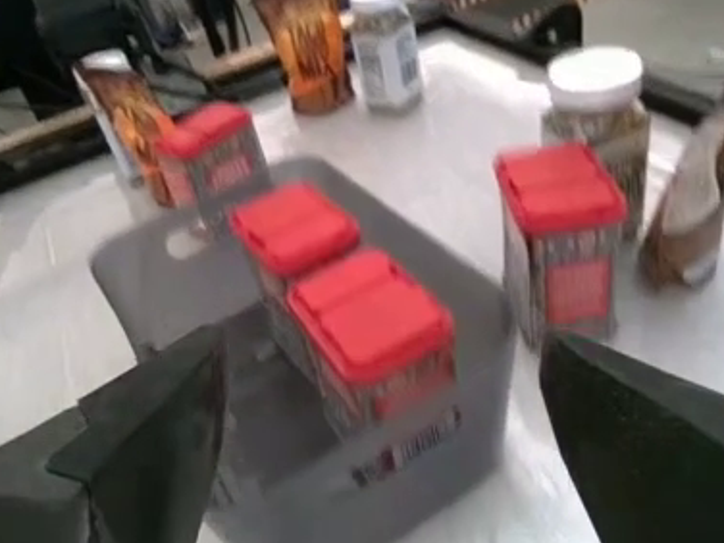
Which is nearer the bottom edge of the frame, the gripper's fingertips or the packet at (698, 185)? The gripper's fingertips are closer to the bottom edge than the packet at (698, 185).
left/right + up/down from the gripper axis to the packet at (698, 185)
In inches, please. The alignment correction needed for the packet at (698, 185) in the gripper's frame is 6.7 in to the right and 0.9 in down.
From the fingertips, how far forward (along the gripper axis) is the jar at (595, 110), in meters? The forward offset of the jar at (595, 110) from the gripper's fingertips along the approach axis is 0.227 m.
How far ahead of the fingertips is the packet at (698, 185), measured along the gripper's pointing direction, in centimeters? In the gripper's forward direction, the gap from the tips to the packet at (698, 185) measures 20.0 cm.
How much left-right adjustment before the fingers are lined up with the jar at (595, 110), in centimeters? Measured sideways from the fingers, the position of the jar at (595, 110) is 12.6 cm to the right.
